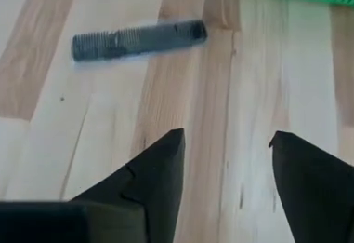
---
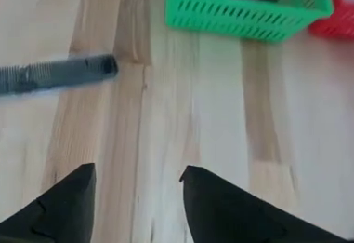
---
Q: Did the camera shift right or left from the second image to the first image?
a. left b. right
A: a. left
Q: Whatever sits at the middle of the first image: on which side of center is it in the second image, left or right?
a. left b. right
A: a. left
